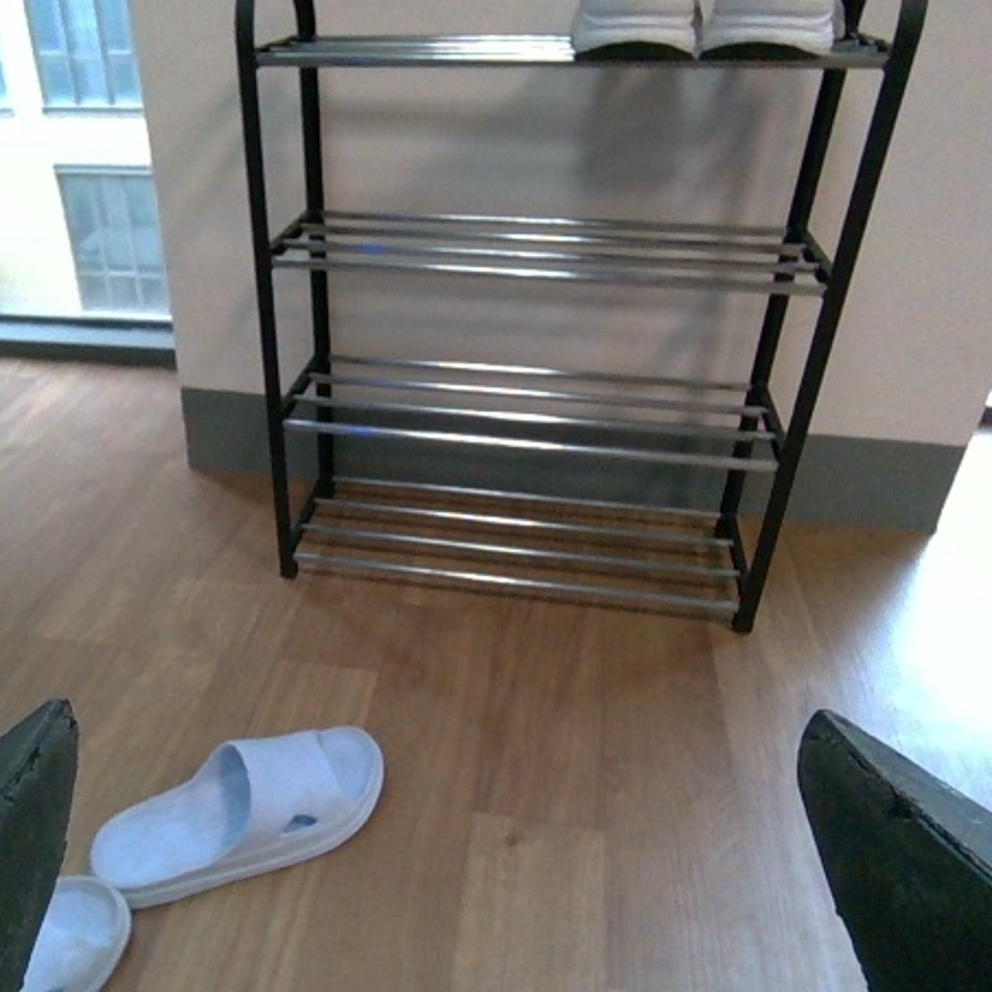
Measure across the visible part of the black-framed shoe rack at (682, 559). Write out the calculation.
True span ≈ 51.9 cm
Opposite edges: (259, 316), (839, 316)
Span in pixels = 839 − 259 = 580 px
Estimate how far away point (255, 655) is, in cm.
88.4
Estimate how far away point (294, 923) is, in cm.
64.3
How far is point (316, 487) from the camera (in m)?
1.139
